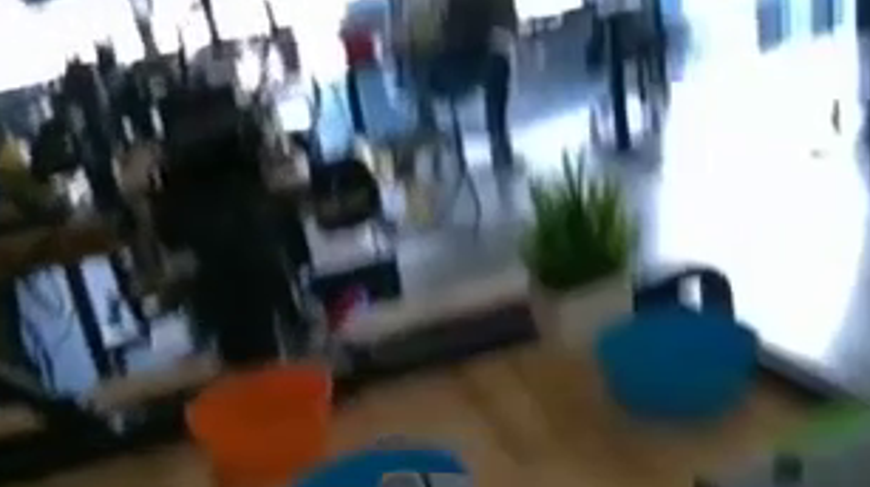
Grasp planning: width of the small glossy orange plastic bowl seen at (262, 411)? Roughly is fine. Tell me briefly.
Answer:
11 centimetres, roughly.
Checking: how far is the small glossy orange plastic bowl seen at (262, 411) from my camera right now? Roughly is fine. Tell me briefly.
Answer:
It's 74 centimetres away.
